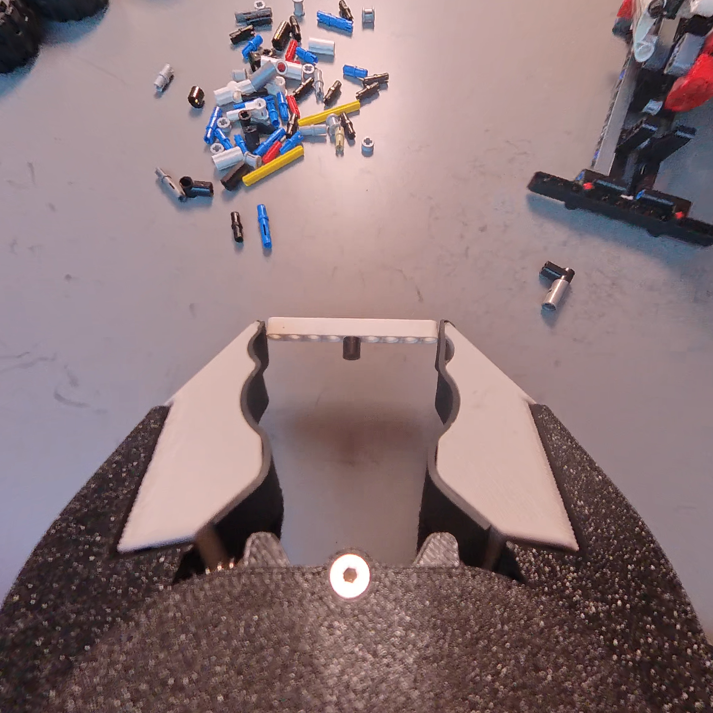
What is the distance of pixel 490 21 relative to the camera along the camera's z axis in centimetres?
23.3

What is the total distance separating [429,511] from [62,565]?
7.1 centimetres

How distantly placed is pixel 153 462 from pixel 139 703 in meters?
0.04

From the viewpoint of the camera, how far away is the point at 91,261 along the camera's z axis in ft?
0.58

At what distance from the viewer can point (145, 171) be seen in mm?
193

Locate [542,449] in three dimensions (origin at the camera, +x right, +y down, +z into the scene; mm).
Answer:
(43, 22, 78)

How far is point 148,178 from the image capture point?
192 mm

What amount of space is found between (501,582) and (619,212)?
0.22 meters

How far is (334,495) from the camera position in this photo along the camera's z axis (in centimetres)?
15.2

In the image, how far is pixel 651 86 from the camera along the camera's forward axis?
20.6cm

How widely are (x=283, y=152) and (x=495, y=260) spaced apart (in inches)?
5.29

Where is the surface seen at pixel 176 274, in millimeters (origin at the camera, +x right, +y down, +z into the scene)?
(-93, -42, 178)

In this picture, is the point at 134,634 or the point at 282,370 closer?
the point at 134,634

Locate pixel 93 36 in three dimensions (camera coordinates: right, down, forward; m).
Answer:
(-0.165, -0.200, 0.217)

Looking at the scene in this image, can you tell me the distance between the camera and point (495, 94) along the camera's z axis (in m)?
0.22

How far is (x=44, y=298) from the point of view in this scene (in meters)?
0.17

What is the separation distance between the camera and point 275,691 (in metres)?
0.04

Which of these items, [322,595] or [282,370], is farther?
[282,370]

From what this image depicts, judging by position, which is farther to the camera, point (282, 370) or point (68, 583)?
point (282, 370)

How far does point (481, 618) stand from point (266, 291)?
0.16 metres

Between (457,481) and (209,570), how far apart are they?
0.168ft
